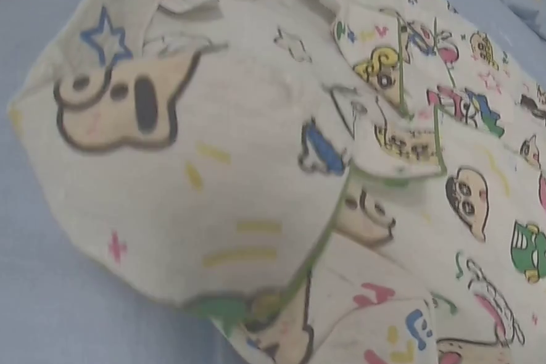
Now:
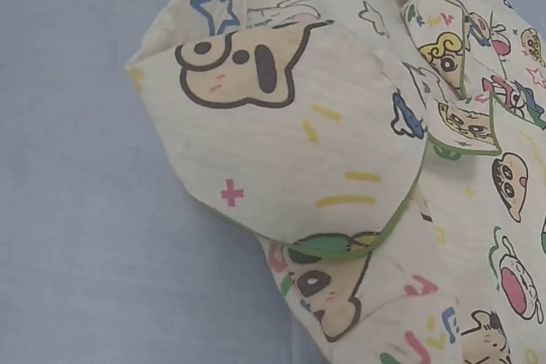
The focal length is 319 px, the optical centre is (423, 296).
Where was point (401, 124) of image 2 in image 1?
[312, 160]
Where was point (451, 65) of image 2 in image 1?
[388, 81]
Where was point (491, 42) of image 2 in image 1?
[436, 50]
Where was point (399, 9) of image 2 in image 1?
[328, 27]
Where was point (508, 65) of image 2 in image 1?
[456, 72]
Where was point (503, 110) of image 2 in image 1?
[452, 122]
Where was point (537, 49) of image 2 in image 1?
[488, 51]
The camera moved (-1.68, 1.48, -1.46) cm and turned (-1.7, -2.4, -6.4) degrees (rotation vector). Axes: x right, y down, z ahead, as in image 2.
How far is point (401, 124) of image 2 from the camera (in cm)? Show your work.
In image 1: (312, 160)
Lens distortion: too large to triangulate
Estimated depth ≈ 10.2 cm
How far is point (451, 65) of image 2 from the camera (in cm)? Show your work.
In image 1: (388, 81)
Lens distortion: too large to triangulate
Estimated depth ≈ 17.7 cm
